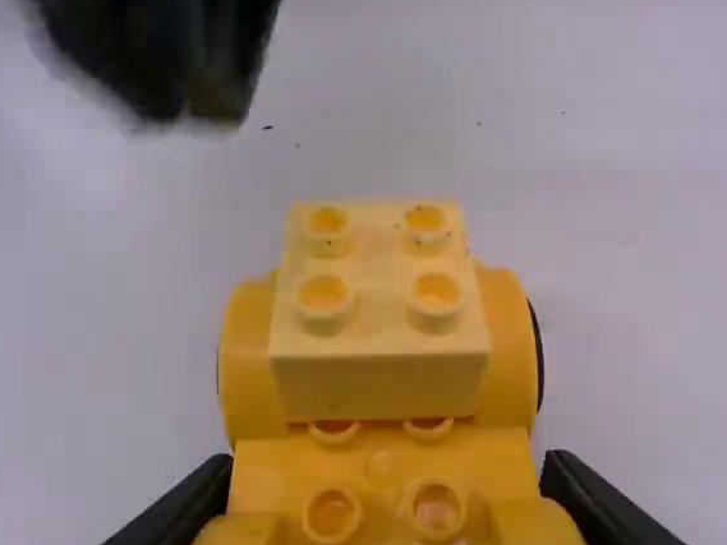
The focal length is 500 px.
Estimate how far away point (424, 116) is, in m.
0.177
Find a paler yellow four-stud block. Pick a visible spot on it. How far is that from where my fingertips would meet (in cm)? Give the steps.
Where the fingertips would meet: at (397, 481), depth ≈ 9.5 cm
Paler yellow four-stud block: at (377, 332), depth ≈ 7.6 cm
Forward = object depth - fingertip depth = 7.6 - 9.5 = -1.9 cm
Right of the fingertips ≈ -0.3 cm
Down from the fingertips ≈ -3.0 cm
Straight-line distance = √(forward² + right² + down²) = √((-1.9)² + (-0.3)² + (-3.0)²) = 3.6 cm
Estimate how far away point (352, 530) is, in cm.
7.3
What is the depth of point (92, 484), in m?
0.103
